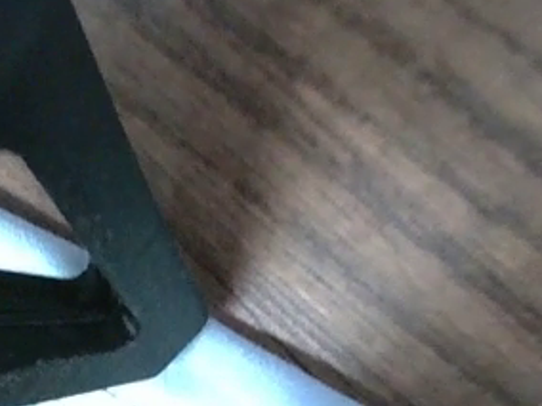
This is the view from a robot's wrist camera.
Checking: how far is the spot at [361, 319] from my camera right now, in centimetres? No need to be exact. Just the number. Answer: 11
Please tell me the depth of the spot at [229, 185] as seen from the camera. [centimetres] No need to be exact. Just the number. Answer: 12
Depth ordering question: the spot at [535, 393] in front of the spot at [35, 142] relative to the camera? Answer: nope
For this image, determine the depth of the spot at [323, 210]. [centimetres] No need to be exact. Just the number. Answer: 12
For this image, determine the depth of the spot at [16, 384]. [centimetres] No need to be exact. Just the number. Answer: 9
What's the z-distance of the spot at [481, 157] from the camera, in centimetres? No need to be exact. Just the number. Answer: 11
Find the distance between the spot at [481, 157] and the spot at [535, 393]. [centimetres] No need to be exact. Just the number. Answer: 3
